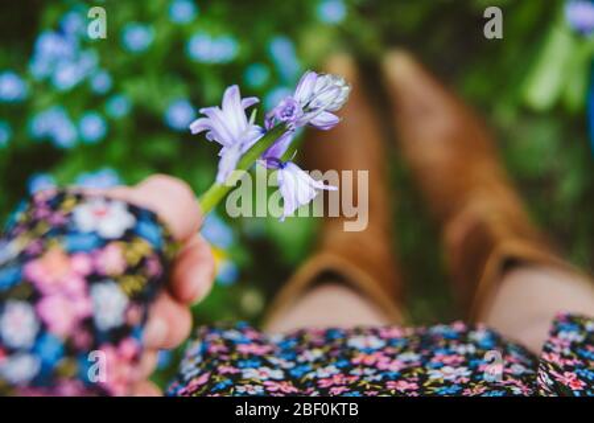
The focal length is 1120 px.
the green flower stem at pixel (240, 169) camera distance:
315 mm
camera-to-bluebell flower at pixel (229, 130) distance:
318 mm
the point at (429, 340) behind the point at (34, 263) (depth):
95 mm
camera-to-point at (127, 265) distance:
310 mm
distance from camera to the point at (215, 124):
322 mm
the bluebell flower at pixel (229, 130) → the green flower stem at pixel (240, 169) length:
12 mm
